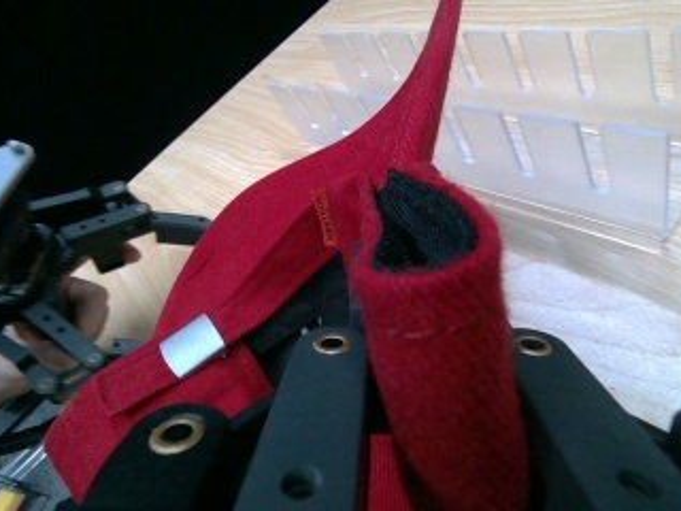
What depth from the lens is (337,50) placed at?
0.38 metres

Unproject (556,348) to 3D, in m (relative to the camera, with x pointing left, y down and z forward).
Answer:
(-0.038, 0.016, 0.079)

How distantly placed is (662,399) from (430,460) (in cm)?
16.0

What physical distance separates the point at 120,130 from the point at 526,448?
0.83 m

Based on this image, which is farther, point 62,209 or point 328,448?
point 62,209

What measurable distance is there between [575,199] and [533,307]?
60mm

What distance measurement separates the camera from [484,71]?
0.29 metres

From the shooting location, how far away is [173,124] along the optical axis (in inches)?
31.35

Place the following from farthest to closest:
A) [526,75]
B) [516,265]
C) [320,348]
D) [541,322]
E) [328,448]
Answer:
[526,75] > [516,265] > [541,322] > [320,348] > [328,448]

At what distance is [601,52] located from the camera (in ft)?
0.74

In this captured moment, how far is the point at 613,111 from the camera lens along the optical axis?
246 mm

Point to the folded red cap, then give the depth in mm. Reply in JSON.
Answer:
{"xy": [426, 350], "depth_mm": 58}

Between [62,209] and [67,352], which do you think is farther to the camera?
[62,209]

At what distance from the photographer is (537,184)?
0.24 m

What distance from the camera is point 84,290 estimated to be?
29.6 centimetres

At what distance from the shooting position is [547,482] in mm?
59

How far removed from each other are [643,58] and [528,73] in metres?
0.08

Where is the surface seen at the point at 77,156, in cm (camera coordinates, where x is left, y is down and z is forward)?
(41.2, -15.6, 73.8)
